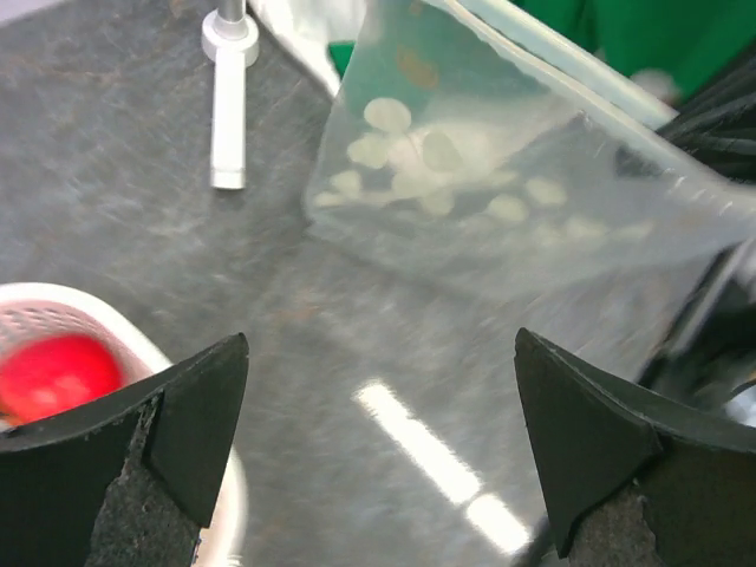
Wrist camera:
How far from the tips of my gripper is the red apple? Round it. Say it as you would aloud.
twenty-six centimetres
What is the distance that the fingertips are from the white perforated basket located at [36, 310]? Round it. Say it as you would aloud.
twenty-seven centimetres
